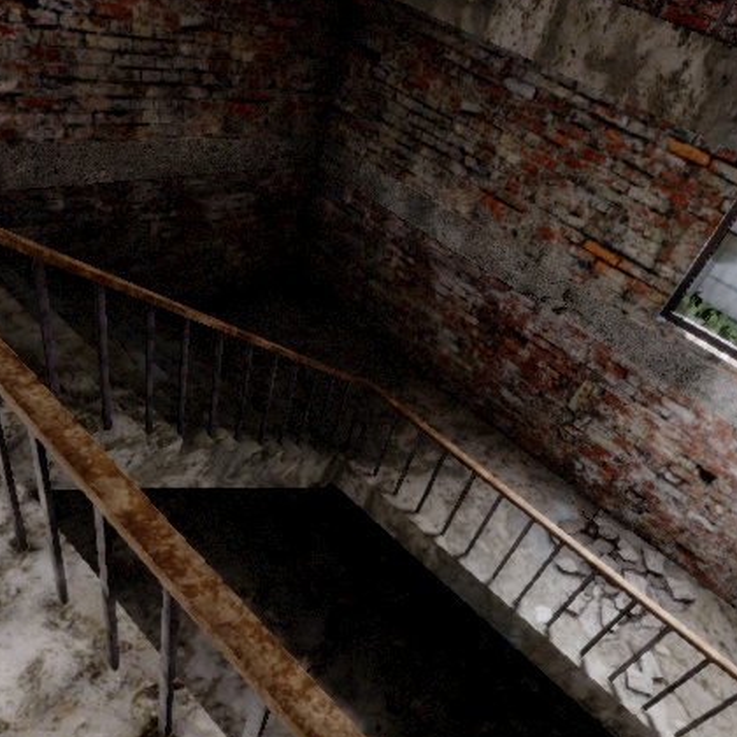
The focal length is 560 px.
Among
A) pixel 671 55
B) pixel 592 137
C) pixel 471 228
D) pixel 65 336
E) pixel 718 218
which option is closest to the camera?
pixel 671 55

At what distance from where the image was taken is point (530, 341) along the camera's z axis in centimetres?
500

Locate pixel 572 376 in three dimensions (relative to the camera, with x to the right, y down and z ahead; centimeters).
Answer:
(181, 8, 482)

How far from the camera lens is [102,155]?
4399mm

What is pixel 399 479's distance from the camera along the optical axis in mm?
4491

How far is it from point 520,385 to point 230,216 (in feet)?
10.5

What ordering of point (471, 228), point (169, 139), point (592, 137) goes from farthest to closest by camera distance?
point (471, 228)
point (169, 139)
point (592, 137)

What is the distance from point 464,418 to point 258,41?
3750 mm

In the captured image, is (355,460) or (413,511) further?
(355,460)

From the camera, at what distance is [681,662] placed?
3.95 meters

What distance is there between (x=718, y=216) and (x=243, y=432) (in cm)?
352

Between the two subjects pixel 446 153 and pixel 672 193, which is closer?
pixel 672 193

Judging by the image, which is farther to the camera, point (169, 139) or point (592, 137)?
point (169, 139)

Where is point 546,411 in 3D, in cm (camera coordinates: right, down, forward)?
(168, 41, 511)

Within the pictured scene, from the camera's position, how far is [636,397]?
177 inches

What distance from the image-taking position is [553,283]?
4684 mm

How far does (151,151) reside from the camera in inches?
183

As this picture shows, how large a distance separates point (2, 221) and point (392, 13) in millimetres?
3481

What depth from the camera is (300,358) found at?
352 cm

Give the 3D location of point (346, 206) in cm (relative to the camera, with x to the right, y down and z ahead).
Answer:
(-20, -167, 596)

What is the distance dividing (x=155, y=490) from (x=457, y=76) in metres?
5.05

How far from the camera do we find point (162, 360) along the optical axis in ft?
13.2

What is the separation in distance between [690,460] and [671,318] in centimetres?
117
